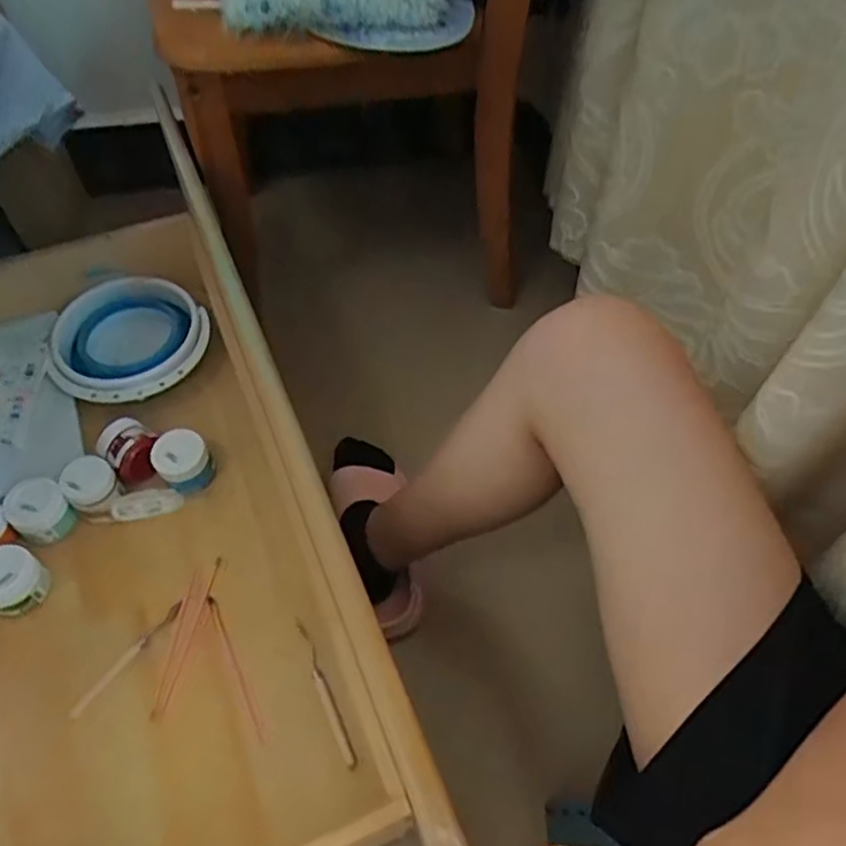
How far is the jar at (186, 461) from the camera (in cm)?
81.5
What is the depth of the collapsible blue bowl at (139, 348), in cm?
89.4
